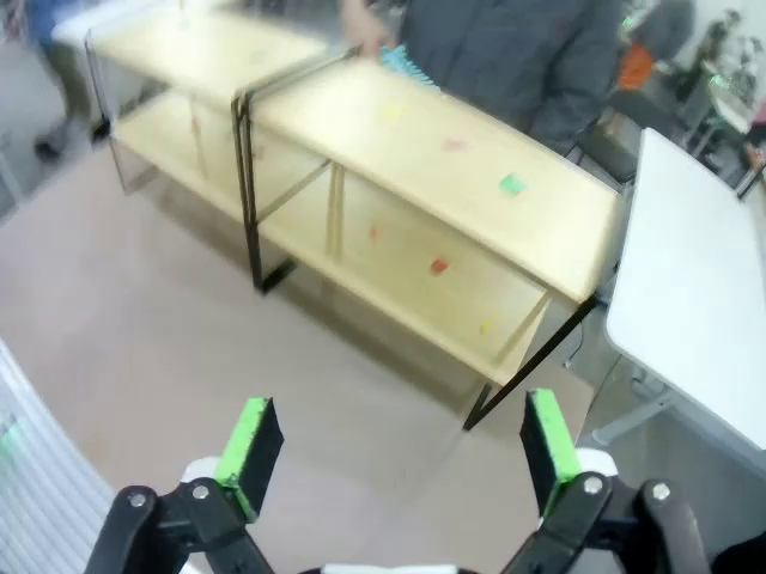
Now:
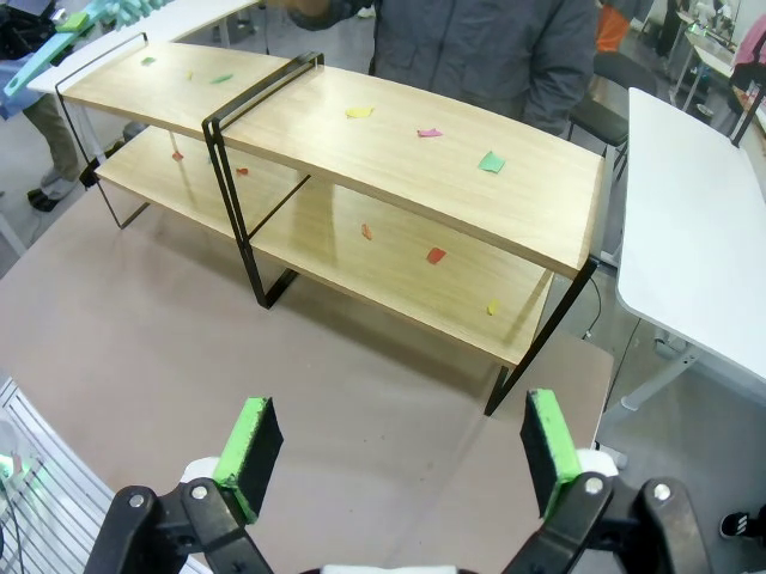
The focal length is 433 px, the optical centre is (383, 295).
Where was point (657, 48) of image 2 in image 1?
[677, 93]
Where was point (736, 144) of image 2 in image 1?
[741, 198]
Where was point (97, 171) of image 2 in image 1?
[111, 130]
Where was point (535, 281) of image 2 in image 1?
[530, 308]
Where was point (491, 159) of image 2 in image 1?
[511, 180]
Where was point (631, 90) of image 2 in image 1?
[647, 130]
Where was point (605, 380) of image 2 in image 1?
[584, 411]
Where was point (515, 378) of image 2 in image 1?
[498, 399]
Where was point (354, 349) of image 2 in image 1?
[344, 347]
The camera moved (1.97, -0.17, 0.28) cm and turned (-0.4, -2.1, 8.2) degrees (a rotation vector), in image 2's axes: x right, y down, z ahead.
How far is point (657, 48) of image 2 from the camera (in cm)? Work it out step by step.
In image 1: (677, 93)
Lens distortion: too large to triangulate
Estimated depth ≈ 365.2 cm
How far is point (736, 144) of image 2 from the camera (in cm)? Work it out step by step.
In image 1: (741, 198)
Lens distortion: too large to triangulate
Estimated depth ≈ 124.5 cm
